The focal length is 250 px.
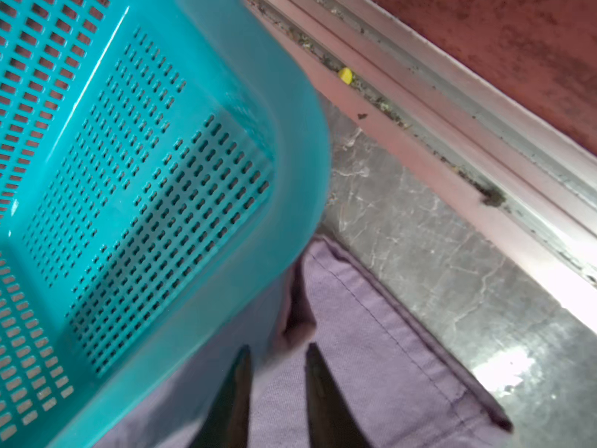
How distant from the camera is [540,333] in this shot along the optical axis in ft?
0.471

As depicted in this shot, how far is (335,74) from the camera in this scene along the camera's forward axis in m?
0.181

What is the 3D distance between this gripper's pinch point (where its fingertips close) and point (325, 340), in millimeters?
87

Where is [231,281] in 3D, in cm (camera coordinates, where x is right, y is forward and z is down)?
(-1.9, 6.8, 1.5)

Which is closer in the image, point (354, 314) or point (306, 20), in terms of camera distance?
point (354, 314)

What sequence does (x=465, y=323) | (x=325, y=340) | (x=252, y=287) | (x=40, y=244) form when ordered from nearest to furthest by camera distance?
(x=252, y=287), (x=465, y=323), (x=325, y=340), (x=40, y=244)

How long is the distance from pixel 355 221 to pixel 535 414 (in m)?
0.131

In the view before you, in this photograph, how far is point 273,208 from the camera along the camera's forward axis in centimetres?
6.3

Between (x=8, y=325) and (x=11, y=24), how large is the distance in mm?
244

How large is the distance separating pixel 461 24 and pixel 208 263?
21.7 cm

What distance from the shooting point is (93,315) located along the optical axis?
22.8 cm

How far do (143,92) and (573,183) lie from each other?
307 mm

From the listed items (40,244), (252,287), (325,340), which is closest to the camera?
(252,287)

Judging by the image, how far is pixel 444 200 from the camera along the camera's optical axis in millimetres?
155

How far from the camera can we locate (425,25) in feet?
0.579

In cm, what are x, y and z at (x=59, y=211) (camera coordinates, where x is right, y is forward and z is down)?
(-23.9, 22.9, -1.2)

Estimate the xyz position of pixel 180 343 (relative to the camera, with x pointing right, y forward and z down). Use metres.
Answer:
(-0.036, 0.074, 0.034)

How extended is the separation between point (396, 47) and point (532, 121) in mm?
99

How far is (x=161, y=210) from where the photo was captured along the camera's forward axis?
19.6 centimetres

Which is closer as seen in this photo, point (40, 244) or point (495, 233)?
point (495, 233)

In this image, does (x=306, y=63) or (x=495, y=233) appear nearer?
(x=495, y=233)

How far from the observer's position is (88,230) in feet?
0.723

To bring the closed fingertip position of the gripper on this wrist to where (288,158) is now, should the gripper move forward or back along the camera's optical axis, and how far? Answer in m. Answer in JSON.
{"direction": "back", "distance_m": 0.034}

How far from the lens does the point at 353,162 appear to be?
0.521 ft

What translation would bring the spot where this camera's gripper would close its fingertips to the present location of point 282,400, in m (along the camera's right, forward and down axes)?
(-0.002, 0.091, 0.072)

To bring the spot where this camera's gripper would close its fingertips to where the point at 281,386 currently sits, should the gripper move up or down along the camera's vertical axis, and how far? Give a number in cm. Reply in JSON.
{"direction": "down", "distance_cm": 6.2}

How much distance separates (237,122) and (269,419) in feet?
0.670
